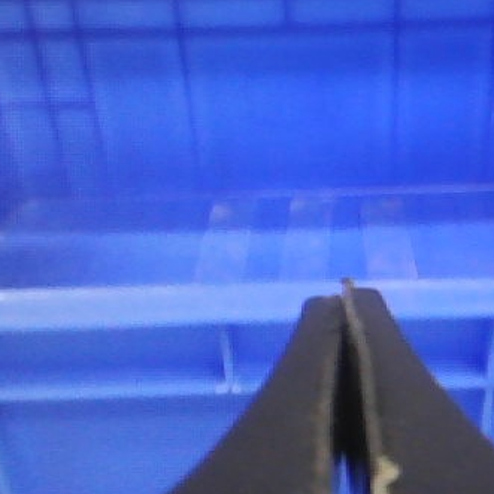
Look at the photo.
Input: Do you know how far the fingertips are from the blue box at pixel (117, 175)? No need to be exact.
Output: 43 centimeters
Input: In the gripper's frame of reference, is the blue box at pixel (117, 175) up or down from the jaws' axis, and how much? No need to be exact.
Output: 13 centimeters down
